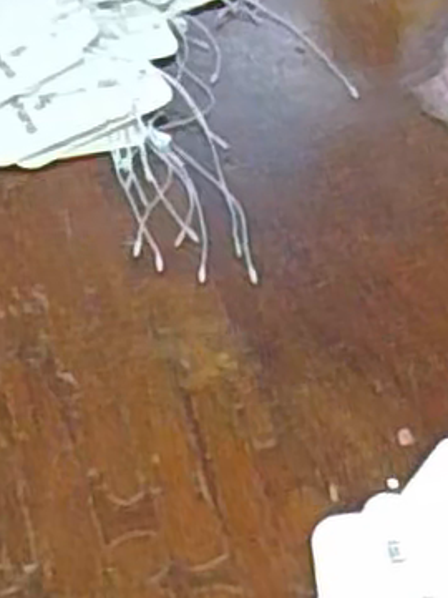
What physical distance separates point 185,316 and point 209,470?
0.250 ft

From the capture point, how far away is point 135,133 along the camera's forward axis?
0.556 metres

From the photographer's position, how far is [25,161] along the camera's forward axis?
54.0 cm

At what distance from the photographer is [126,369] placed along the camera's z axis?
18.39 inches

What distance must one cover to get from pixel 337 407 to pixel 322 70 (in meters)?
0.229

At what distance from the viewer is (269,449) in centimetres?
45.3

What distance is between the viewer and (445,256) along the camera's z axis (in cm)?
52.7

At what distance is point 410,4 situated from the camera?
2.202 feet

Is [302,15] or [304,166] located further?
[302,15]

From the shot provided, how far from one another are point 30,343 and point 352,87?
25.2 centimetres

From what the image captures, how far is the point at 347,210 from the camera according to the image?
21.21 inches

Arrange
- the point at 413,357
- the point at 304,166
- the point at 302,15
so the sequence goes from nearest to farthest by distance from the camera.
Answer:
the point at 413,357 → the point at 304,166 → the point at 302,15

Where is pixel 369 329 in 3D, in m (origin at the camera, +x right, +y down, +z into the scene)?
(0.065, 0.013, 0.495)

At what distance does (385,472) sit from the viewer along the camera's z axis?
447mm

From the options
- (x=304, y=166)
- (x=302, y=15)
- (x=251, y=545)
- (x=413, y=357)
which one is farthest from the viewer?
(x=302, y=15)

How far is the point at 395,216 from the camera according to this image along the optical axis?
1.765ft

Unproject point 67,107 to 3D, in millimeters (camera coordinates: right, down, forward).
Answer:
(-82, -100, 555)

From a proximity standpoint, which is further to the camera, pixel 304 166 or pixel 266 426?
pixel 304 166

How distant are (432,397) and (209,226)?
131 mm

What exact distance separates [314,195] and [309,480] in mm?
163

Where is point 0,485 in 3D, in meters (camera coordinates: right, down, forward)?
(-0.086, 0.071, 0.427)

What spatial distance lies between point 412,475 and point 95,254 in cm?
17.1
